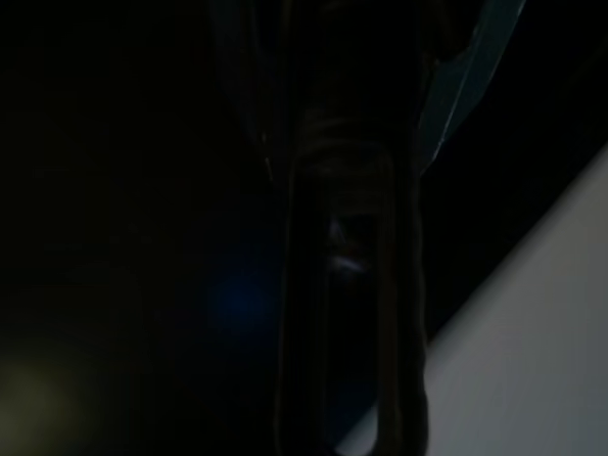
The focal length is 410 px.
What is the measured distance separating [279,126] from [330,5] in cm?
1.9

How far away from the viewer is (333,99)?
0.206 feet

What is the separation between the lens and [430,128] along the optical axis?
73 mm

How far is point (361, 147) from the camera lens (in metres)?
0.07

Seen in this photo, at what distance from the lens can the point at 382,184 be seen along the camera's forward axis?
0.06 metres

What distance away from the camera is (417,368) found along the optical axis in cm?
6.2

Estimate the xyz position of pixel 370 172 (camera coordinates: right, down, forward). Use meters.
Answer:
(0.010, -0.009, 0.065)

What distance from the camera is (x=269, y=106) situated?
6.5cm

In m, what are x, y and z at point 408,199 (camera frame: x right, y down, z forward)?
(0.016, -0.004, 0.061)

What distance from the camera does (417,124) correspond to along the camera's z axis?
0.07 meters

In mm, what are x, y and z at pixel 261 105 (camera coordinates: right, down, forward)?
(-7, -20, 66)

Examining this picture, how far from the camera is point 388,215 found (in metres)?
0.06

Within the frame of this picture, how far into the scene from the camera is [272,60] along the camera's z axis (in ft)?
0.20
